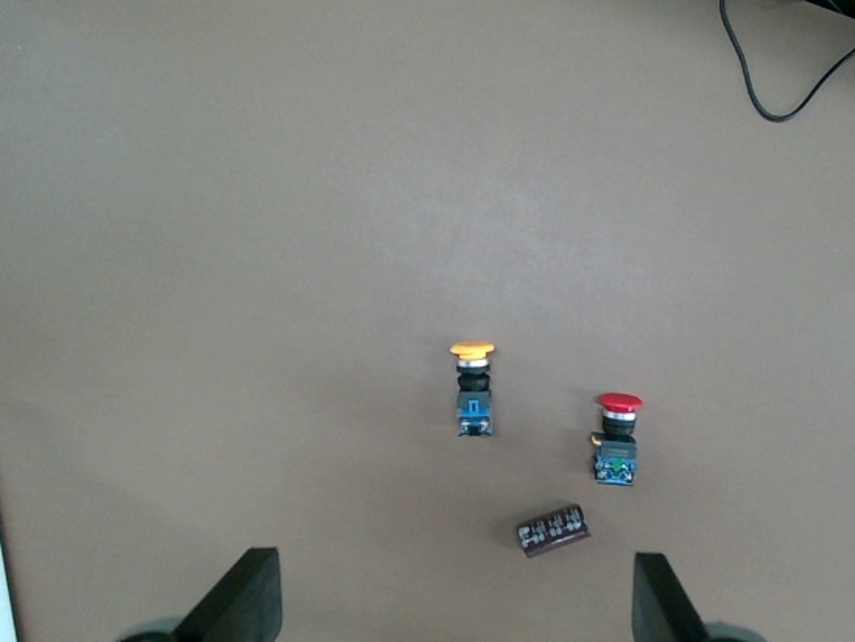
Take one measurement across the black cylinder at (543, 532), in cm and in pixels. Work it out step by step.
Real span ~ 6.1 cm
Opposite edges: (521, 541), (585, 518)
Span in the image = sqrt((585 - 521)**2 + (541 - 518)**2) = 68 px
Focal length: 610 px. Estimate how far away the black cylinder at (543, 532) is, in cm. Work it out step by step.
Depth = focal length * real span / span in the image = 610 * 6.1 / 68 = 54.7 cm
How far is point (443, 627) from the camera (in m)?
0.569
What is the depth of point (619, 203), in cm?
54.3
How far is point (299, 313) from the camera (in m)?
0.554
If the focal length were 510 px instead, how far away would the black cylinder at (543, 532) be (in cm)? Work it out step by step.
Depth = focal length * real span / span in the image = 510 * 6.1 / 68 = 45.8 cm
